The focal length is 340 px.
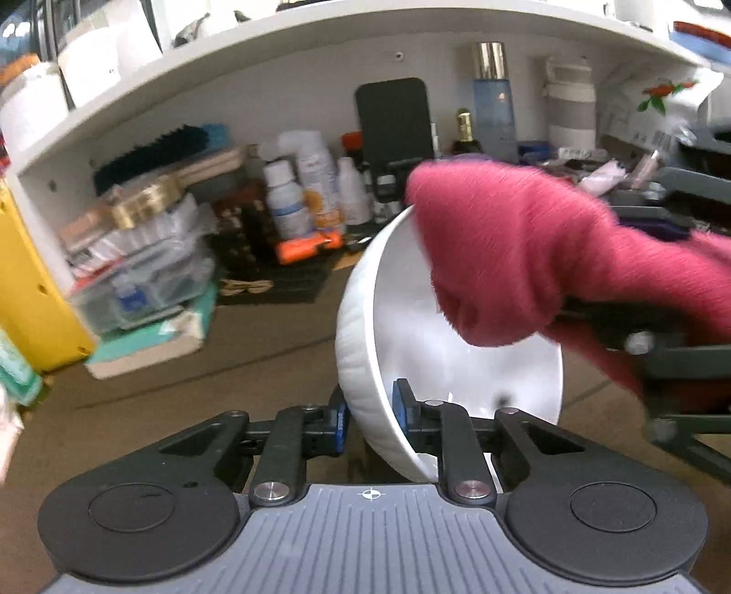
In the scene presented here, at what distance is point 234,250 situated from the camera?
0.31 metres

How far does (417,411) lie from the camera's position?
105 mm

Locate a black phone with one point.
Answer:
(394,121)

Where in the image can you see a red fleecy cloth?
(512,256)

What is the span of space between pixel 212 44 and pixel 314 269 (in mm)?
226

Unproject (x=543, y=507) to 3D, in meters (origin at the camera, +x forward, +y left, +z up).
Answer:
(0.050, -0.032, -0.037)

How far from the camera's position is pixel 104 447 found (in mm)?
196

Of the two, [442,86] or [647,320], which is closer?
[647,320]

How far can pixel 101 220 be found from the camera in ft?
0.81

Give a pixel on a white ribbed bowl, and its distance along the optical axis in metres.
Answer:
(366, 347), 0.094 metres

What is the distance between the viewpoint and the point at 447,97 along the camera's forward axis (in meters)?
0.38

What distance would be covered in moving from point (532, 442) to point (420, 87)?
11.77 inches

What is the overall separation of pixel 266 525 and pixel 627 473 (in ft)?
0.24

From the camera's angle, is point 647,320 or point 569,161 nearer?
point 647,320

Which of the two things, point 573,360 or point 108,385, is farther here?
point 108,385

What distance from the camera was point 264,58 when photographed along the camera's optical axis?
295 millimetres

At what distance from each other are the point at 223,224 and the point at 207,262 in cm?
3.9

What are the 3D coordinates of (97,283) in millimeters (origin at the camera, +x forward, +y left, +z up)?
(248, 262, 24)

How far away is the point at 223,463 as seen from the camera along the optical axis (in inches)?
2.76

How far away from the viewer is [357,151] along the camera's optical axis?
1.253 feet
